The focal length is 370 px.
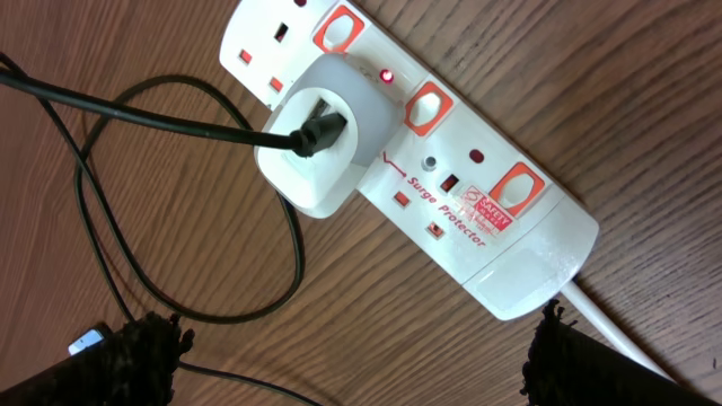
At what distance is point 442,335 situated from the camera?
0.741 ft

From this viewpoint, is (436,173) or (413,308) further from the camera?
(413,308)

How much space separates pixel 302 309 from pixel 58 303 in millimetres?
300

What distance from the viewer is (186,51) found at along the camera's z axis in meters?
0.229

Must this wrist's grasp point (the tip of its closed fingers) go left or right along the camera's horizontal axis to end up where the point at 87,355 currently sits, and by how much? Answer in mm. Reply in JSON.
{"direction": "left", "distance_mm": 50}

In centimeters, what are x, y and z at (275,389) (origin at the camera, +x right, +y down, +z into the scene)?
(-6.3, 14.5, 28.0)

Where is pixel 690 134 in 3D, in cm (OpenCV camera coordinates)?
(14.1, -2.8, 15.3)

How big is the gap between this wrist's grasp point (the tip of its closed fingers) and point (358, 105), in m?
0.085

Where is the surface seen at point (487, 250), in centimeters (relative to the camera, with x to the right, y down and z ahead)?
(6.1, 2.3, 17.3)

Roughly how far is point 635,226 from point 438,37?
5.09 inches

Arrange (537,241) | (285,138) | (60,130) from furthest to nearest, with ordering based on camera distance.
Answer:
(60,130)
(537,241)
(285,138)

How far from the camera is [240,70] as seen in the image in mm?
190

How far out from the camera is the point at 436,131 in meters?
0.165

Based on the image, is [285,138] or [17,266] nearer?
[285,138]

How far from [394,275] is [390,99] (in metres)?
0.118

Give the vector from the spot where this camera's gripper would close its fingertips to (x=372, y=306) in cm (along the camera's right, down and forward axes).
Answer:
(1.0, 3.3, 14.3)

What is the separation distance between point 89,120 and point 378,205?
0.243 meters

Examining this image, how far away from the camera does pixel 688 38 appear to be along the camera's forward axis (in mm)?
145

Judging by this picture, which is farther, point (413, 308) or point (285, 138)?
point (413, 308)

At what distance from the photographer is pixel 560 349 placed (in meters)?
0.083

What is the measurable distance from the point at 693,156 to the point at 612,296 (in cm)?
7.5

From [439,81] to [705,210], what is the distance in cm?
13.0

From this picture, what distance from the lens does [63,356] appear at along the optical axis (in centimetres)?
40.9

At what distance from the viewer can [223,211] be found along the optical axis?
0.258m

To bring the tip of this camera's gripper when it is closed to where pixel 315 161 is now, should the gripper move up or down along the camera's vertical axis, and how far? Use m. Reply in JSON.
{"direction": "up", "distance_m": 0.051}

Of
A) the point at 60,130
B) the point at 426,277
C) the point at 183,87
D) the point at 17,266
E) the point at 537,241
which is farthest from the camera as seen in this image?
the point at 17,266

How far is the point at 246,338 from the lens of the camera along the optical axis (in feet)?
0.953
